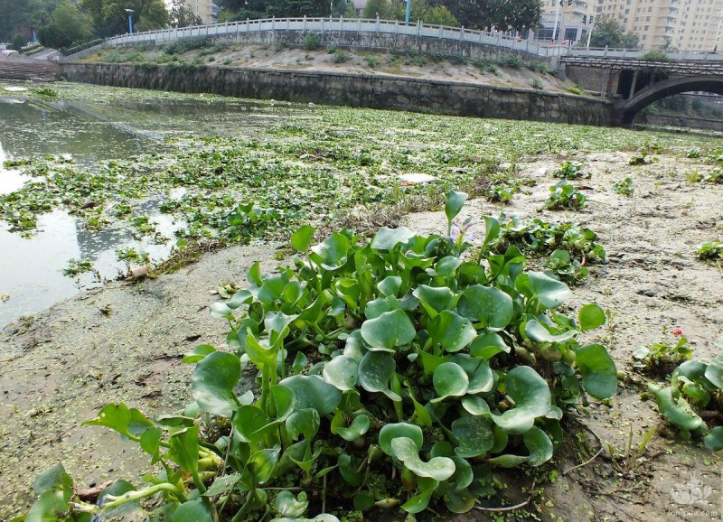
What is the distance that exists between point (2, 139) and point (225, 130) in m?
3.33

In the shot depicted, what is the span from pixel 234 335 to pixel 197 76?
79.6 ft

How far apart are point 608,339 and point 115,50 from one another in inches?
1606

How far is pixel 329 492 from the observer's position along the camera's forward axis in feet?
3.53

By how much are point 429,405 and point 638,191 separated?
3.54 m

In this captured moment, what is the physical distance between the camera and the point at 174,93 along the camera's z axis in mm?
21594

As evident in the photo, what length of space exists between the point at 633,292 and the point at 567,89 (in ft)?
84.7

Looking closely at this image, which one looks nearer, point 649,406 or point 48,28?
point 649,406

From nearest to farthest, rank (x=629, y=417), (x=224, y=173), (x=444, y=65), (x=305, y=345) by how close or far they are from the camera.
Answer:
(x=629, y=417) → (x=305, y=345) → (x=224, y=173) → (x=444, y=65)

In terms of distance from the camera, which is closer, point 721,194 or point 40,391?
point 40,391

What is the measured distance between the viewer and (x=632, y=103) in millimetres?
24172

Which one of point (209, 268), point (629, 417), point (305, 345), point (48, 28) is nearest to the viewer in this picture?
point (629, 417)

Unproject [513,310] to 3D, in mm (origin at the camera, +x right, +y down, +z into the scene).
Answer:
(476, 154, 1468)

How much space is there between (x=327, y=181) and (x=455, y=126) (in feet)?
26.4

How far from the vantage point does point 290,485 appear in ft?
3.54

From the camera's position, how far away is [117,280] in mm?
2555

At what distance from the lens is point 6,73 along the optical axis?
27516 millimetres

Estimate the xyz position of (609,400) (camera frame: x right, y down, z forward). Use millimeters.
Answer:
(722, 407, 1368)

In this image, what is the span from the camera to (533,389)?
45.1 inches

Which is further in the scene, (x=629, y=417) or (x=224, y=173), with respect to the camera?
(x=224, y=173)

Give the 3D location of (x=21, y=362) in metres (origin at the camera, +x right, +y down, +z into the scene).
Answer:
(-1.29, 0.38, 1.78)

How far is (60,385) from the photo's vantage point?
1.63 metres

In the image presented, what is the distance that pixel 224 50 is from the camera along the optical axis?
26.5m
